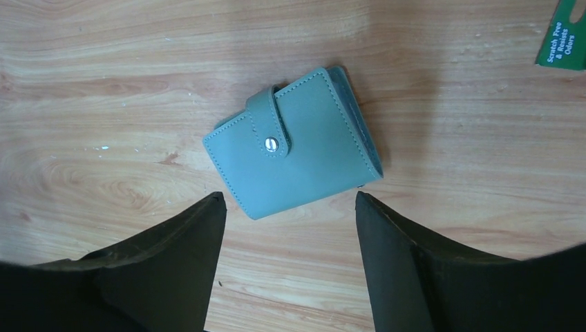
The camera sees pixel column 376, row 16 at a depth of 0.164 meters.
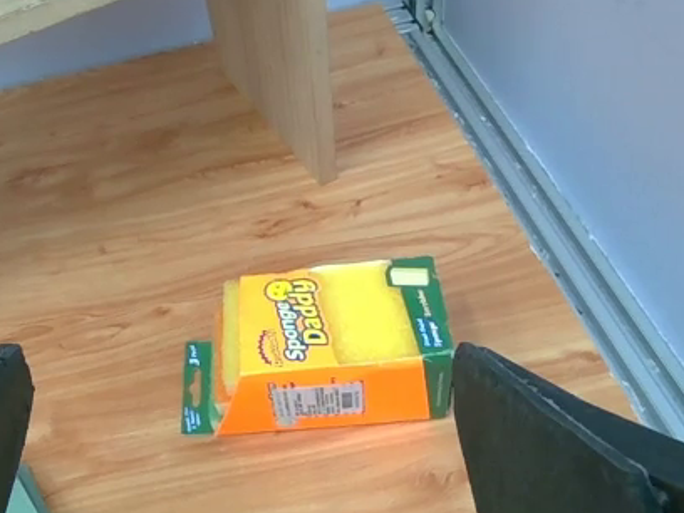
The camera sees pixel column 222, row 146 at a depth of 0.612 meters.
